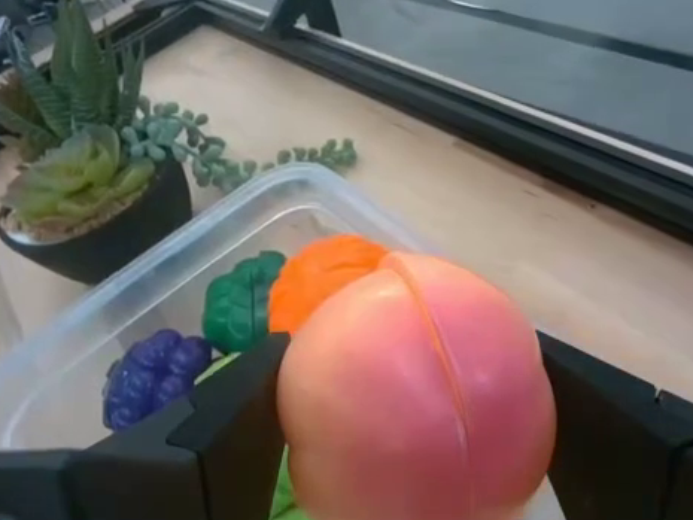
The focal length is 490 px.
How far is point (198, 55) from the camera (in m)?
0.456
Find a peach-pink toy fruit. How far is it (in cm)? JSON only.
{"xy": [418, 389], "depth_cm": 7.1}
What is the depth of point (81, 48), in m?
0.248
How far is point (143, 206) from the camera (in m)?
0.248
